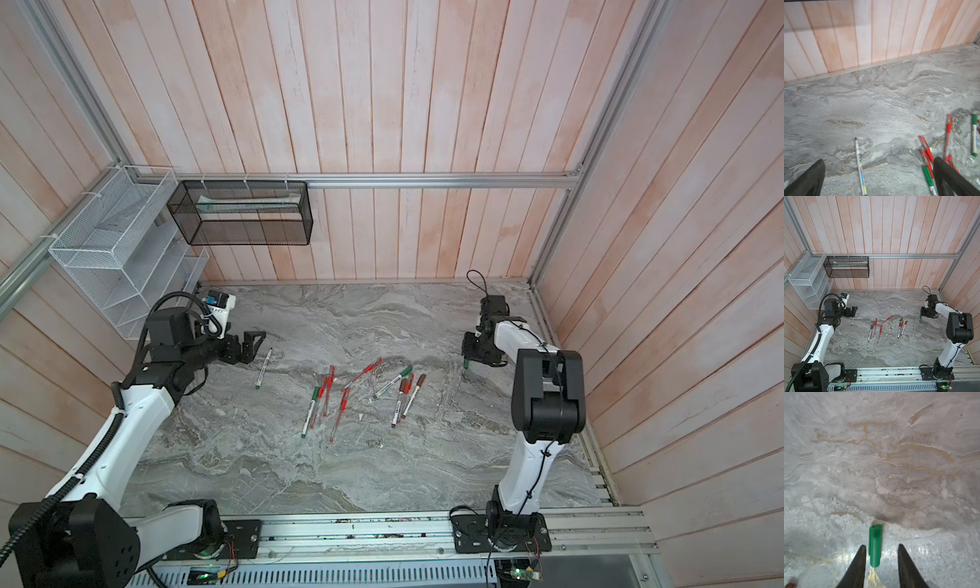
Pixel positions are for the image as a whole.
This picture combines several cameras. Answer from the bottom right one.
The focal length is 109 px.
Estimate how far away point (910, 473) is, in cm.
10.8
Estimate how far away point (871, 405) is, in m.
0.106
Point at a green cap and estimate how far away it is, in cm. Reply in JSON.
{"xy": [875, 544], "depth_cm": 11.3}
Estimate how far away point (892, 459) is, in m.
0.109
